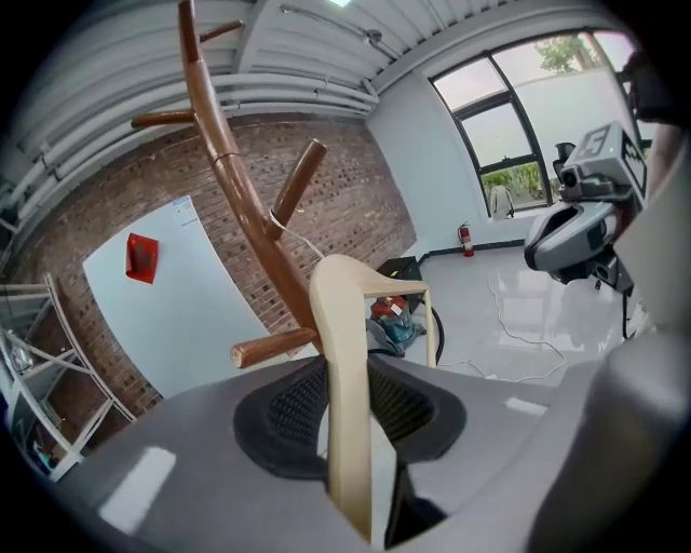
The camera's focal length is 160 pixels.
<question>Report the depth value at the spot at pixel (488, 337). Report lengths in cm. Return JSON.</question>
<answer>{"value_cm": 92.1}</answer>
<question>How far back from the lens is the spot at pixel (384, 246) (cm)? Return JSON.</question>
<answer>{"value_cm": 204.6}</answer>
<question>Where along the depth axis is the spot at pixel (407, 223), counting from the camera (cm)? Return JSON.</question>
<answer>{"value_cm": 243.8}</answer>
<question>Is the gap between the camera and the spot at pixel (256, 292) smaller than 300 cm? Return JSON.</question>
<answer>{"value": true}</answer>
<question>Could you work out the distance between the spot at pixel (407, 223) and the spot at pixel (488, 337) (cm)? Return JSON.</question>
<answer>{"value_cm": 199.1}</answer>
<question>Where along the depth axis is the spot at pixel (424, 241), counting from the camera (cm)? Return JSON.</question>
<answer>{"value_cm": 256.1}</answer>
